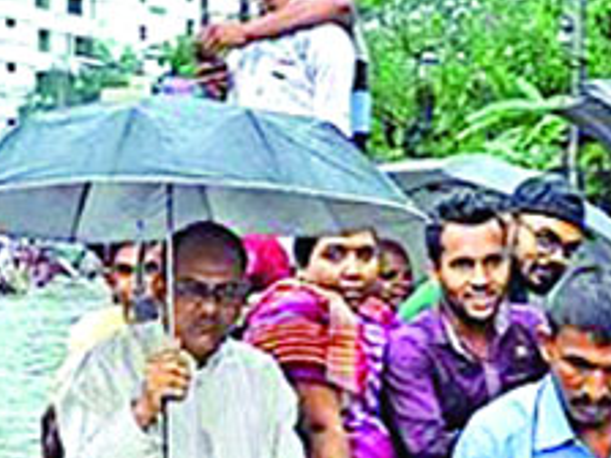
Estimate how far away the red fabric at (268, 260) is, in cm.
709.4
